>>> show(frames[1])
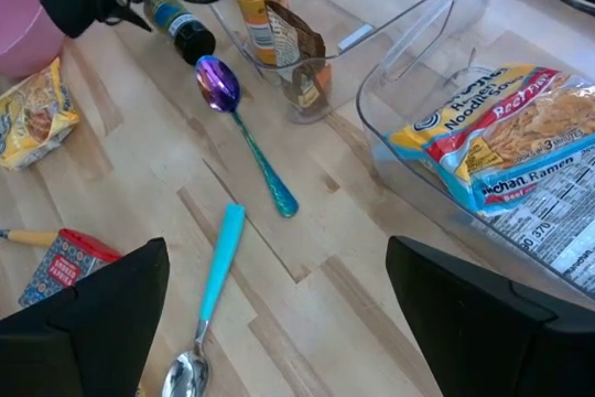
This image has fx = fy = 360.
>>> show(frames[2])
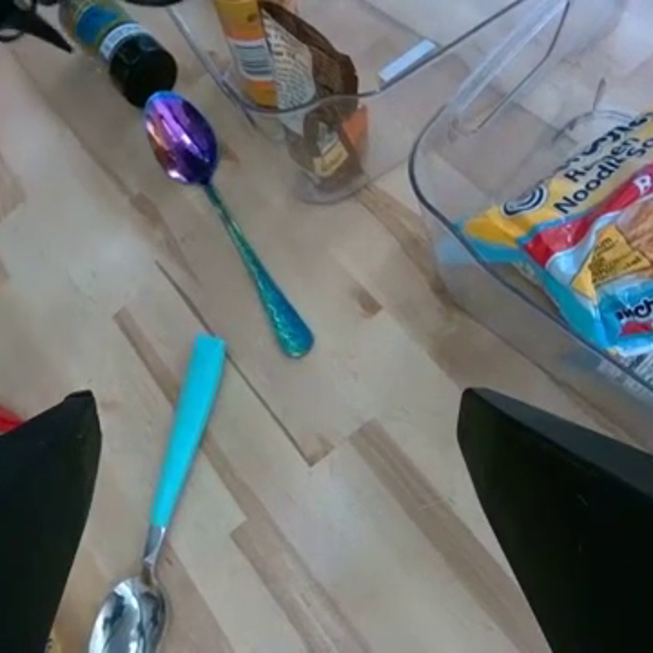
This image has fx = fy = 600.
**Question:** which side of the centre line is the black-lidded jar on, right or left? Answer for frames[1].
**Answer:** left

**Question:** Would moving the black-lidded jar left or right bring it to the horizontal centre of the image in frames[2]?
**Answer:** right

